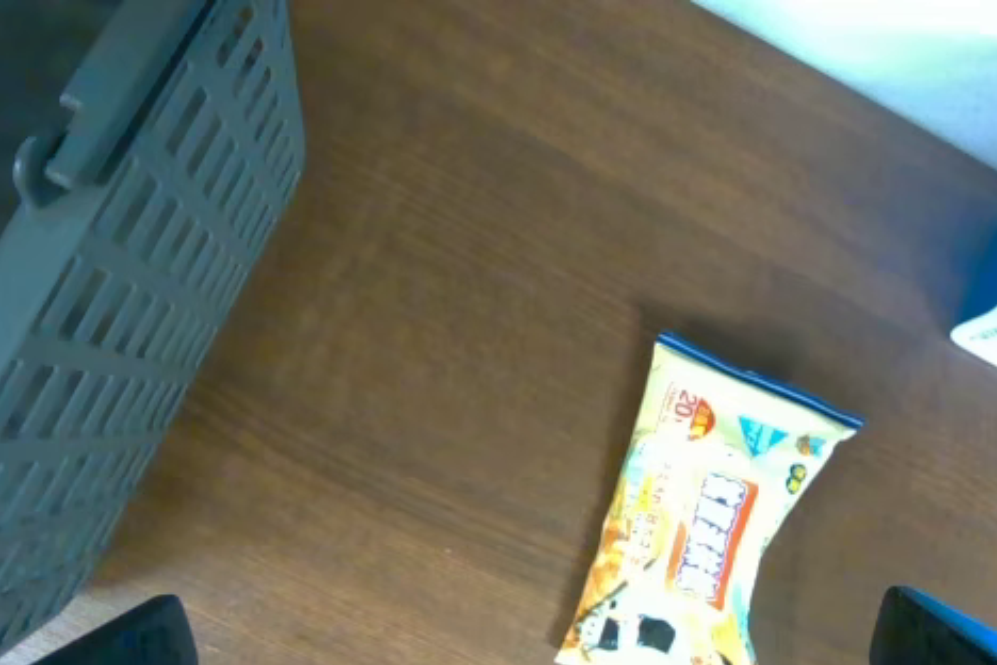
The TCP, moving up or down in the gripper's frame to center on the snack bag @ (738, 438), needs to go 14.8 cm down.
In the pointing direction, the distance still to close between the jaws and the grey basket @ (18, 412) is 13.1 cm.
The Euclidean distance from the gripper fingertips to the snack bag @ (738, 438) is 36.0 cm.
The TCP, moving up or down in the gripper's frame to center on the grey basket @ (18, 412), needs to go 3.7 cm down.
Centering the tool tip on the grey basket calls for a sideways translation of 17.4 cm left.
